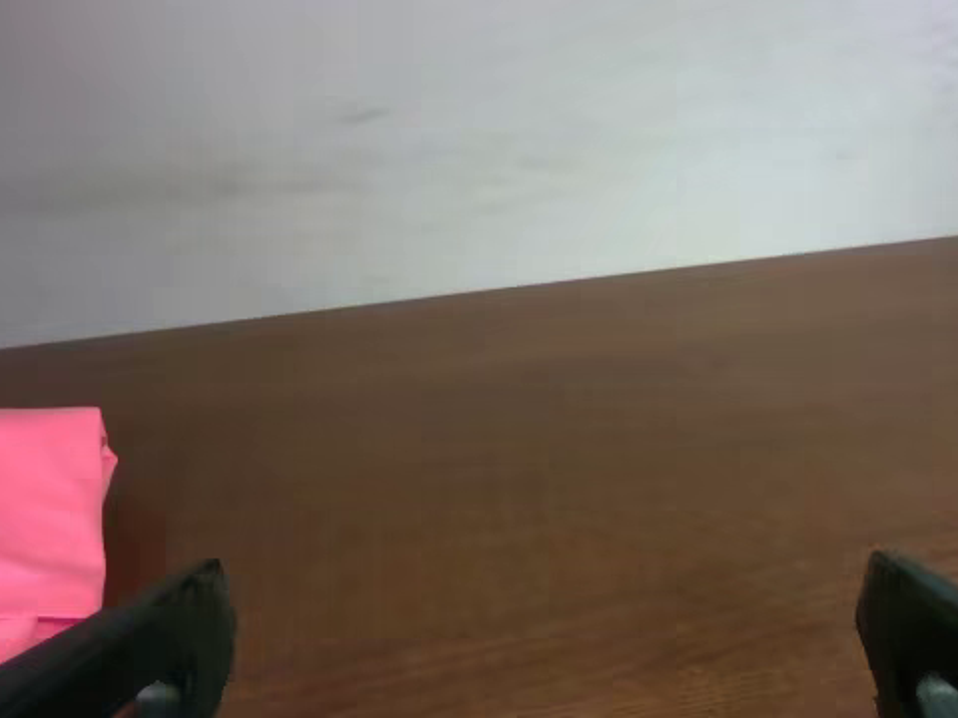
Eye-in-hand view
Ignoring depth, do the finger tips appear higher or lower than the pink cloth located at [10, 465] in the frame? lower
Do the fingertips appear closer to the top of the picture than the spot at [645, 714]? yes
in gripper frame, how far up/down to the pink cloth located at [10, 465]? 11.7 centimeters down
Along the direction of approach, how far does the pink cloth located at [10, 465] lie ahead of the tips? approx. 19.4 centimeters
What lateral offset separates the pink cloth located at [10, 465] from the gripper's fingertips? 27.1 centimeters to the left
